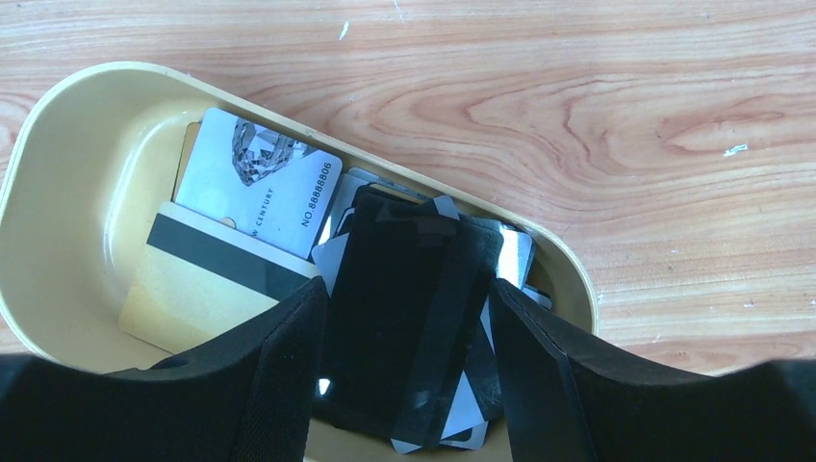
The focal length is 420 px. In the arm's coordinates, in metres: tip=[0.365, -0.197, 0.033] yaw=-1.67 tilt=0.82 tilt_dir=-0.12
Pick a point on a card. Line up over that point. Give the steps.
Card: pixel (259, 180)
Where the gripper would land: (413, 287)
Gap right in the picture ~ -0.058 m
Gap up in the picture ~ 0.037 m
Picture right, in the arm's axes = (cos(yaw), sin(yaw)) = (cos(-1.67), sin(-1.67)) = (-0.099, -0.995)
Picture up, in the arm's axes = (-sin(yaw), cos(yaw)) = (0.995, -0.099)
Move = gap right * picture right + gap up * picture up = -0.058 * (-0.099, -0.995) + 0.037 * (0.995, -0.099) = (0.043, 0.054) m
Target = tip + move = (0.365, -0.197) + (0.043, 0.054) = (0.408, -0.143) m
Length of the move = sqrt(0.043**2 + 0.054**2) = 0.069 m
Lined up before moving (within 0.02 m)? 0.069 >= 0.02, so no
